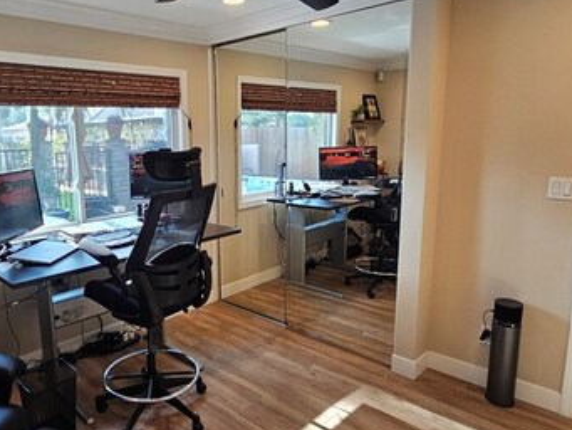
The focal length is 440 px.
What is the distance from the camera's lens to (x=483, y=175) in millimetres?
2695

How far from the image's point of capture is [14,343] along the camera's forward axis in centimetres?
264

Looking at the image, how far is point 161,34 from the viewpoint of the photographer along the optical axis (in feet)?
10.7

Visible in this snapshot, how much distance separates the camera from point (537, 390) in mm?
2703

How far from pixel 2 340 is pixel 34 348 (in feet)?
0.77

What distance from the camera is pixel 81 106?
2.83 metres

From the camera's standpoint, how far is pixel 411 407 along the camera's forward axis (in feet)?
8.56

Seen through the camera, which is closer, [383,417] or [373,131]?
[383,417]

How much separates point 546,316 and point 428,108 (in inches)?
49.7

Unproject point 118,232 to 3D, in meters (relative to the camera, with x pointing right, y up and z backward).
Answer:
(-1.14, -0.12, -2.85)

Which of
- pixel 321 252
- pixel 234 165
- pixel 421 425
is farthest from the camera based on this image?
pixel 321 252

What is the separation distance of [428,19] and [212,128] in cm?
188

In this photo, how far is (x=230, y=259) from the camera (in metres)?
4.12

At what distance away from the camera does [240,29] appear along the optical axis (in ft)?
10.9

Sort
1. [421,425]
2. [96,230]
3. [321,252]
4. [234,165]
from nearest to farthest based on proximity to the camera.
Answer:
[421,425] → [96,230] → [234,165] → [321,252]

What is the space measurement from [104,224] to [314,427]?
77.9 inches

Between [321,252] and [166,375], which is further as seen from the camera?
[321,252]

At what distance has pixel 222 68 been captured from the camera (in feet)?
12.4

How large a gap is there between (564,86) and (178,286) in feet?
7.01

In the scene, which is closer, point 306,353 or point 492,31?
point 492,31

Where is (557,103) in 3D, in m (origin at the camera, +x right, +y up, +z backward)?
(1.30, 0.55, -2.45)

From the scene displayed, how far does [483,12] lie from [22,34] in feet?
8.65

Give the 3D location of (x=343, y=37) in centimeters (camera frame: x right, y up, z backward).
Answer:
(45, 149, -386)
